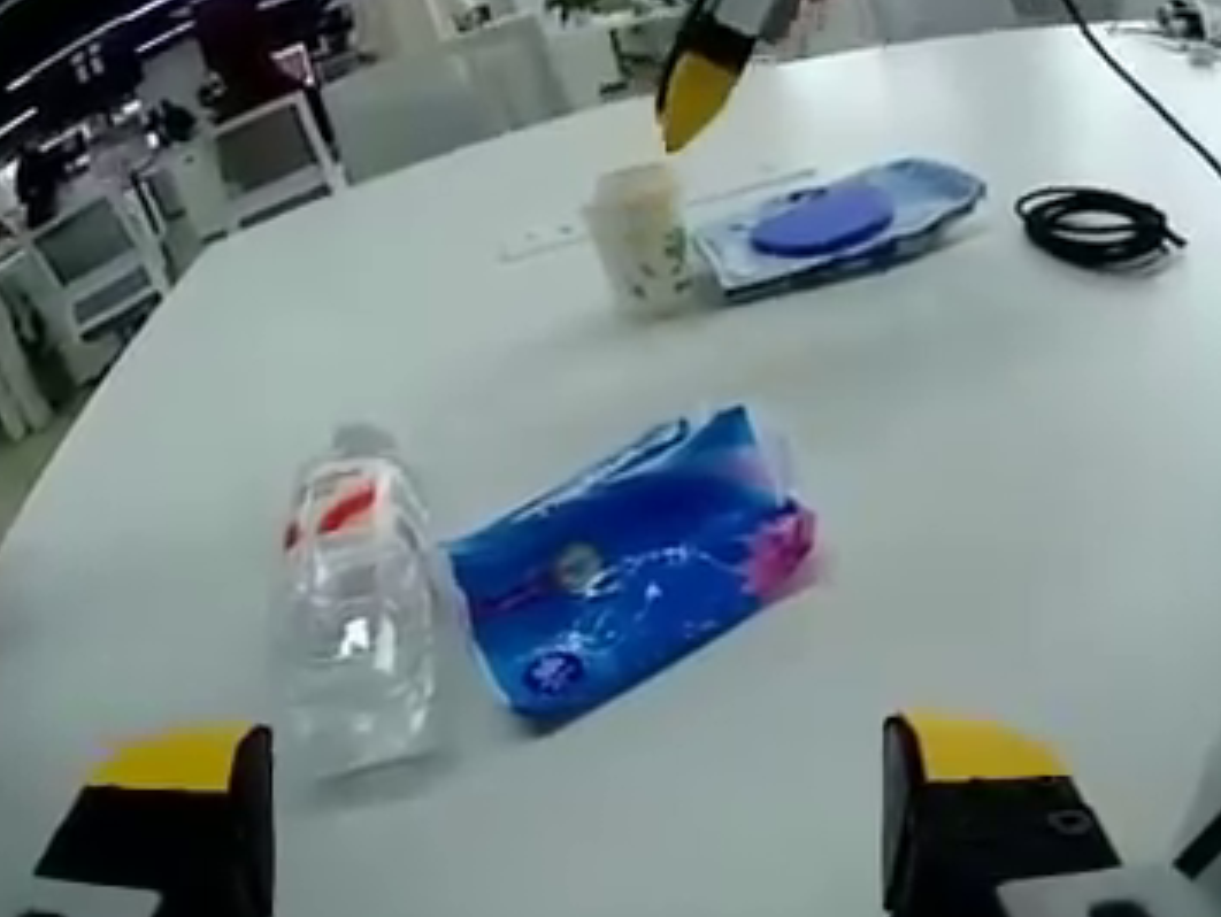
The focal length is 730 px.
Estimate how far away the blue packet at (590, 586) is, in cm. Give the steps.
Real size ≈ 12.8 cm
Edge pixels: (481, 649), (778, 481)
Size in pixels = sqrt((778 - 481)^2 + (649 - 481)^2) = 341 px
Depth = focal length * real size / size in pixels = 730 * 12.8 / 341 = 27.4 cm
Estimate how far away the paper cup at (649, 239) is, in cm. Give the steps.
Real size ≈ 5.4 cm
Edge pixels: (597, 249), (685, 233)
Size in pixels = sqrt((685 - 597)^2 + (249 - 233)^2) = 89 px
Depth = focal length * real size / size in pixels = 730 * 5.4 / 89 = 44.3 cm
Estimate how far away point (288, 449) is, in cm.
43.7
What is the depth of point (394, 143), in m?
1.248
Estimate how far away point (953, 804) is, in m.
0.074
